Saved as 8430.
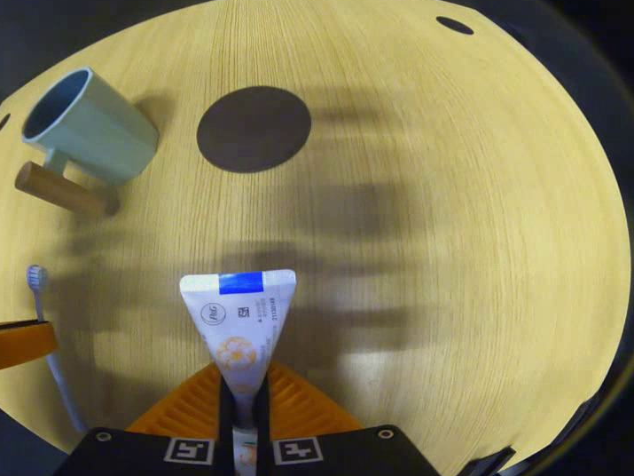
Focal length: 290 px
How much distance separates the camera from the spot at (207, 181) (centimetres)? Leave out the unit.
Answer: 19.5
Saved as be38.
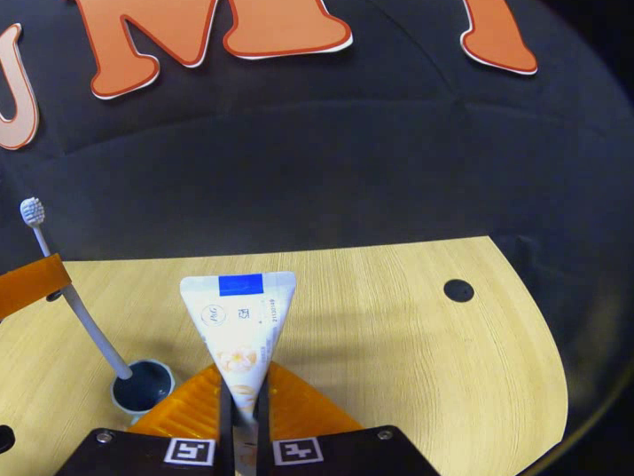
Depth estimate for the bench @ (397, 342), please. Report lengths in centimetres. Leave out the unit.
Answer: 35.3
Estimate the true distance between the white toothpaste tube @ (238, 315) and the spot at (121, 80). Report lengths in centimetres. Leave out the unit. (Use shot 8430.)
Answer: 35.3
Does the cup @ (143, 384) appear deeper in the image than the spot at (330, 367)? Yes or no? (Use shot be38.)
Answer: no
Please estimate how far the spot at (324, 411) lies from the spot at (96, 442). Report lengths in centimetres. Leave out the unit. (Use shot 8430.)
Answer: 8.4
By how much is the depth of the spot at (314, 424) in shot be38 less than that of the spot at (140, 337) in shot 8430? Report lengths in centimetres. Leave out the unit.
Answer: 8.6
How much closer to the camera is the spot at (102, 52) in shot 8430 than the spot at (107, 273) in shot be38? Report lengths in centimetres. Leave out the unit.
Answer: 22.5
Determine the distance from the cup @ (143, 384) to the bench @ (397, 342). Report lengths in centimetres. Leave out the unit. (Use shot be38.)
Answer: 32.0
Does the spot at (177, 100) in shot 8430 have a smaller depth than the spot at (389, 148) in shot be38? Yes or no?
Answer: yes
